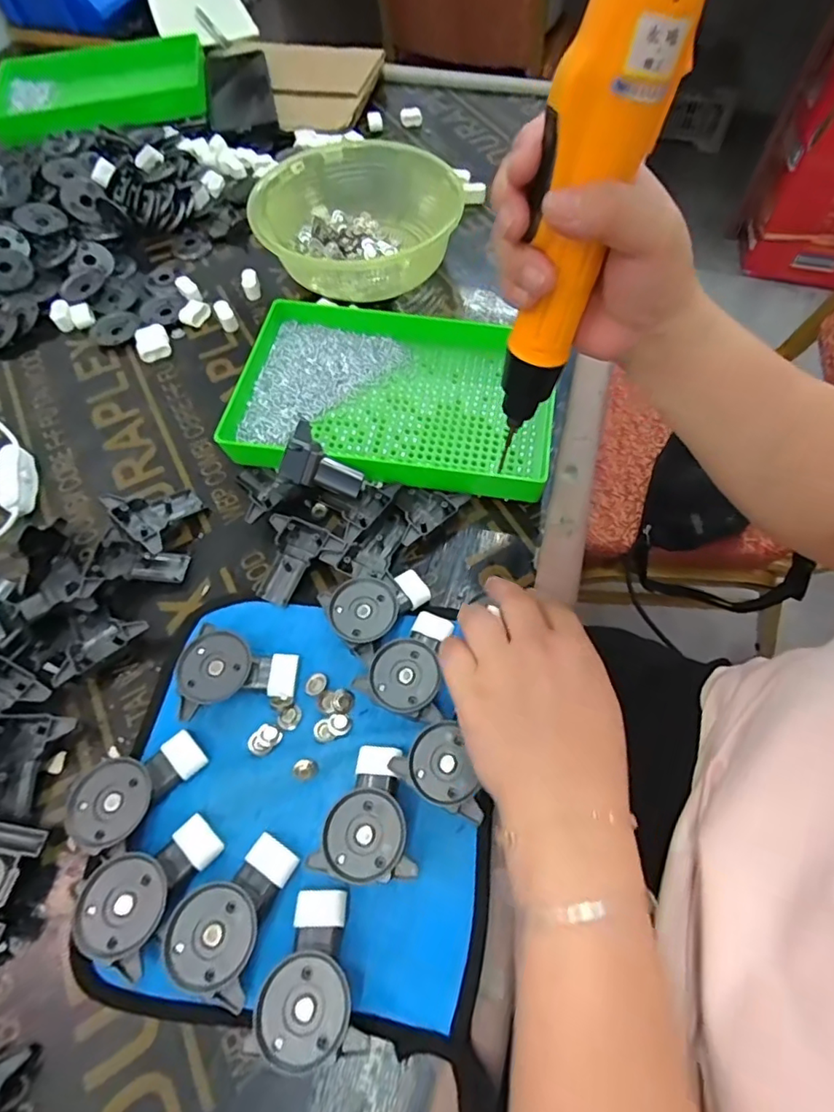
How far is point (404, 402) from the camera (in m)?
0.428
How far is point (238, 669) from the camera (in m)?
0.328
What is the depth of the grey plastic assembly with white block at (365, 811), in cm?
30.5
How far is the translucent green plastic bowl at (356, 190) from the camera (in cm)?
55.4
